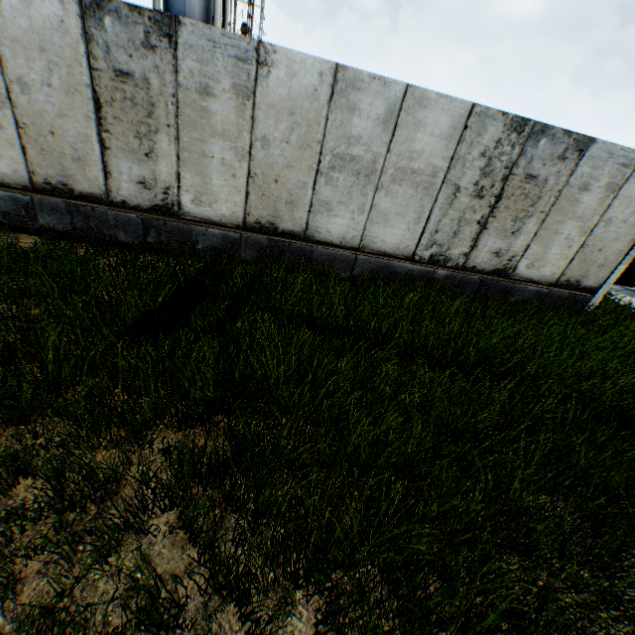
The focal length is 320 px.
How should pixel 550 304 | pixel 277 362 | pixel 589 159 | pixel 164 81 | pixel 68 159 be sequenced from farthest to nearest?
1. pixel 550 304
2. pixel 589 159
3. pixel 68 159
4. pixel 164 81
5. pixel 277 362

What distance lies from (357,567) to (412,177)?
600 cm

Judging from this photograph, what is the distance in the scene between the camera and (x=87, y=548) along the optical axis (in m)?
2.44

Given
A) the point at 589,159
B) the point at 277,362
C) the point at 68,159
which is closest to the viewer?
the point at 277,362

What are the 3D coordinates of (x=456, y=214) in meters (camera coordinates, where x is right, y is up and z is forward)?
(2.85, 2.10, 6.50)

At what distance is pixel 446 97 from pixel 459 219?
221 centimetres

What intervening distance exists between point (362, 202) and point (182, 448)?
17.1ft

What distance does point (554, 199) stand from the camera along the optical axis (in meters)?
6.46

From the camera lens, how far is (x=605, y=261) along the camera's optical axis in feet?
24.2

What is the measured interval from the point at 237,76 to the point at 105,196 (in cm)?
318

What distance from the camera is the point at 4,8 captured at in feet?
14.4

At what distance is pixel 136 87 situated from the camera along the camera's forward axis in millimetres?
4988

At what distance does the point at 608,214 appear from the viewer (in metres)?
6.73

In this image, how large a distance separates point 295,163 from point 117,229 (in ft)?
12.0

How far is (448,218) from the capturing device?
6.53 meters

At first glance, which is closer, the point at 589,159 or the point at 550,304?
the point at 589,159

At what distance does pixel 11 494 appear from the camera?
2584mm

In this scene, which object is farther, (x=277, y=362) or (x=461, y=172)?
(x=461, y=172)

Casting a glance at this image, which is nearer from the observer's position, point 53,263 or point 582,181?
point 53,263

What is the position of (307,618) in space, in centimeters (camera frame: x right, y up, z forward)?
(-8, -226, 238)

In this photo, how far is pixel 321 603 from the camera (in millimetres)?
2299

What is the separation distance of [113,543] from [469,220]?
24.0 ft

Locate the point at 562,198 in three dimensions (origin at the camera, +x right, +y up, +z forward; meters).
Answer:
(4.98, 2.42, 6.47)
